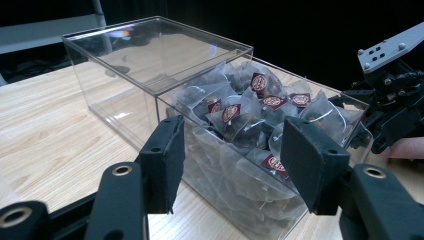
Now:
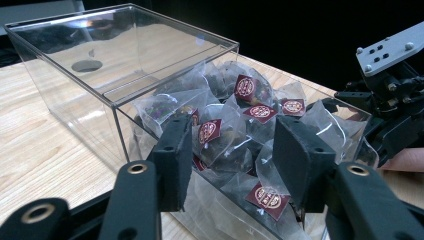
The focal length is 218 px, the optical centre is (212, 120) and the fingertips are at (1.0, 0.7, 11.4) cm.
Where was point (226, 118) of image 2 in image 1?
[244, 106]
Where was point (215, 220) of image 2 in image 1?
[235, 186]
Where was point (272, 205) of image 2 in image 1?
[282, 168]
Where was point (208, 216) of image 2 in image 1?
[229, 184]
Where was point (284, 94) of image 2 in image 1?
[293, 90]
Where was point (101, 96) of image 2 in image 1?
[145, 87]
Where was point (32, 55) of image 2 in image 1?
[84, 58]
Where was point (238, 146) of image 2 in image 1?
[254, 125]
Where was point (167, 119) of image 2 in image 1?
[197, 105]
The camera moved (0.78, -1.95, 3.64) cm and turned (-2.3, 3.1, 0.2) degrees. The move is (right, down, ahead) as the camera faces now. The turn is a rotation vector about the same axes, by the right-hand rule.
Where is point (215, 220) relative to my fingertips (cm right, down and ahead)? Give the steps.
In image 1: (235, 186)
Lens distortion: small
Without the rotation = (235, 186) rotated by (2.3, -3.1, -0.2) degrees = (223, 176)
Disparity in y = 176 - 220 = -44 px
Pixels from centre = 176 - 120 = 56 px
Depth = (focal length · move down - pixels from centre · move ahead) / disparity = (218 · (-1.95) - 56 · 3.64) / (-44) = (-425.1 - 203.84) / (-44) = -628.94 / (-44) = 14.3 cm
Right of the camera = (x - centre x) · depth / focal length = (215 - 212) · 14.3 / 218 = 0.2 cm
Down from the camera = (y - centre y) · depth / focal length = (220 - 120) · 14.3 / 218 = 6.6 cm
Offset = (right, down, depth) - fingertips = (0.2, 6.6, 14.3) - (1.0, 0.7, 11.4) = (-0.8, 5.9, 2.9) cm
Between the fingers? no
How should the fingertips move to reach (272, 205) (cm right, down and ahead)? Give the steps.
In image 1: (282, 168)
Lens distortion: small
Without the rotation = (282, 168) rotated by (2.3, -3.1, -0.2) degrees = (269, 158)
Disparity in y = 158 - 205 = -47 px
Pixels from centre = 158 - 120 = 38 px
Depth = (focal length · move down - pixels from centre · move ahead) / disparity = (218 · (-1.95) - 38 · 3.64) / (-47) = (-425.1 - 138.32) / (-47) = -563.42 / (-47) = 12.0 cm
Right of the camera = (x - centre x) · depth / focal length = (272 - 212) · 12.0 / 218 = 3.3 cm
Down from the camera = (y - centre y) · depth / focal length = (205 - 120) · 12.0 / 218 = 4.7 cm
Offset = (right, down, depth) - fingertips = (3.3, 4.7, 12.0) - (1.0, 0.7, 11.4) = (2.3, 4.0, 0.6) cm
Between the fingers? no
